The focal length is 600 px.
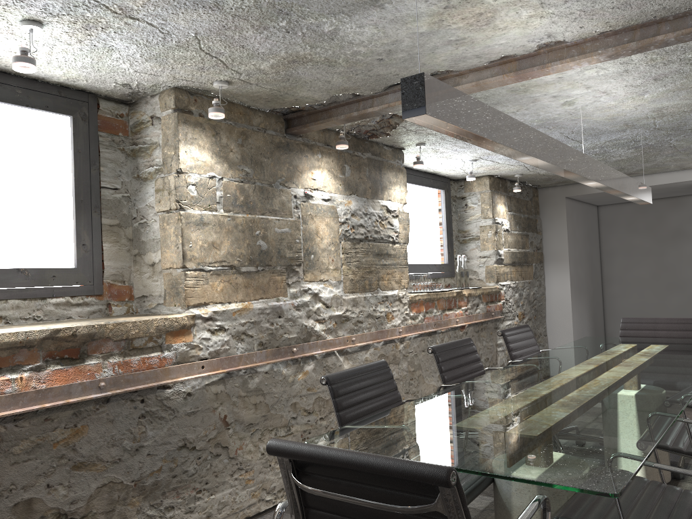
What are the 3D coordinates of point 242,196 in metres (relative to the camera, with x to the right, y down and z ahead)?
(-0.54, -0.33, 3.13)

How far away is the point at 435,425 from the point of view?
197 cm

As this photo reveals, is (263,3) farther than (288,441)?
Yes

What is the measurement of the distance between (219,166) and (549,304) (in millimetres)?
4891

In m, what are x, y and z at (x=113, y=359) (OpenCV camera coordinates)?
(-0.96, 0.41, 2.47)

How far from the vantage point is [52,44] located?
230 centimetres

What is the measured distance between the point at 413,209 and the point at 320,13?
329cm

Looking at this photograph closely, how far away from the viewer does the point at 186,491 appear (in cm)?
273

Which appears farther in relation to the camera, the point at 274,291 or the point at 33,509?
the point at 274,291

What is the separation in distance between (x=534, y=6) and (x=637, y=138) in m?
2.71

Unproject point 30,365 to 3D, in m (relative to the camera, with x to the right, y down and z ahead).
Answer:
(-1.16, 0.39, 2.20)

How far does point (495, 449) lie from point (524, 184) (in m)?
5.24

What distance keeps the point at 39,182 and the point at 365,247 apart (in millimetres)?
2013

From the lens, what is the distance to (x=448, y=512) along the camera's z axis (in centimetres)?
118

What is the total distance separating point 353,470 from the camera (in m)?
1.26

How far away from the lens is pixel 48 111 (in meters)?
2.70

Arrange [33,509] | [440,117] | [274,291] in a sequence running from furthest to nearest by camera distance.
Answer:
[274,291]
[33,509]
[440,117]

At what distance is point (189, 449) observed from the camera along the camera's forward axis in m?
2.77

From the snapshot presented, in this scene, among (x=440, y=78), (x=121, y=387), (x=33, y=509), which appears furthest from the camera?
(x=440, y=78)

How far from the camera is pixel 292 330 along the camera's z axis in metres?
3.36

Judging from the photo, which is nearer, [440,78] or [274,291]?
[440,78]

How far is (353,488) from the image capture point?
1334mm

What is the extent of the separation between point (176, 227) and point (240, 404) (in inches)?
37.1
